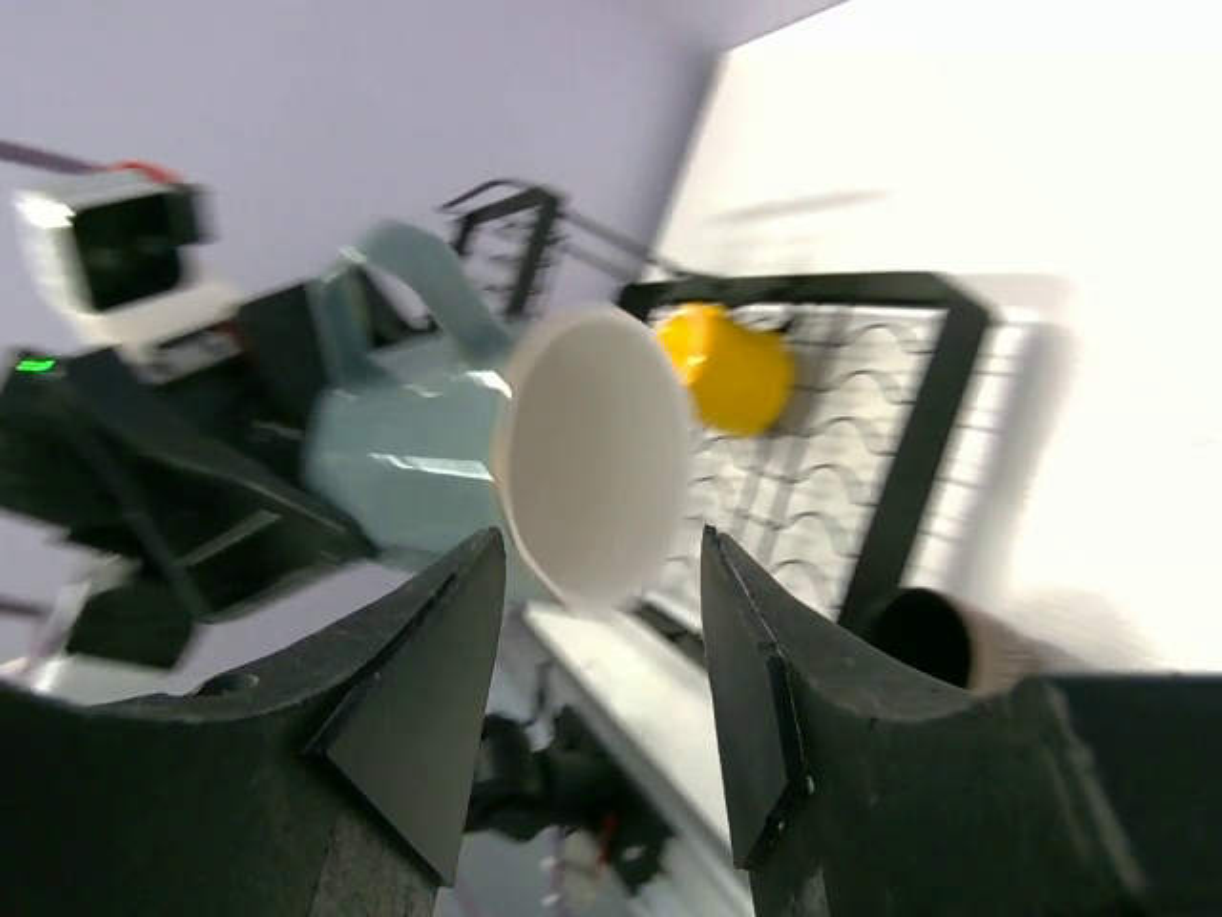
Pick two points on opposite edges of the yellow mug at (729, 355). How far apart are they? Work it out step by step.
Physical span ≈ 10.8 cm
Edges: (703, 304), (767, 428)
Apparent span = √((767 − 703)² + (428 − 304)²) = 140 px
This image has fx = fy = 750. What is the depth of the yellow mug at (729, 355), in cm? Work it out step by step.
Depth = focal length × physical span ÷ apparent span = 750 × 10.8 ÷ 140 = 57.9 cm
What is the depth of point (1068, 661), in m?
0.384
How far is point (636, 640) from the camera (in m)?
0.703
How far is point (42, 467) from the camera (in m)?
0.302
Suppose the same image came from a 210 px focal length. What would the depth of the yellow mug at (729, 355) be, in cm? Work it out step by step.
Depth = focal length × physical span ÷ apparent span = 210 × 10.8 ÷ 140 = 16.2 cm
